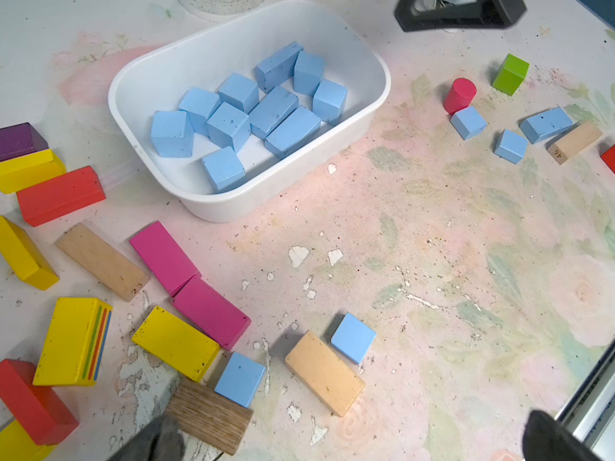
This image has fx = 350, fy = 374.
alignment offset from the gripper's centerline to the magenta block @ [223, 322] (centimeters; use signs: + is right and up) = [-10.2, -11.1]
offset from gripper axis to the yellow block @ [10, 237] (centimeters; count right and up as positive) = [-26.7, -4.9]
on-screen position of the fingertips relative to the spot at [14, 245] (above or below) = below
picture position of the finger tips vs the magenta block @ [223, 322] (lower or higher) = lower
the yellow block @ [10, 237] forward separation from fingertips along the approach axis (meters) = 0.178
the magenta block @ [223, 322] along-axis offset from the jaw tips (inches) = 6.1
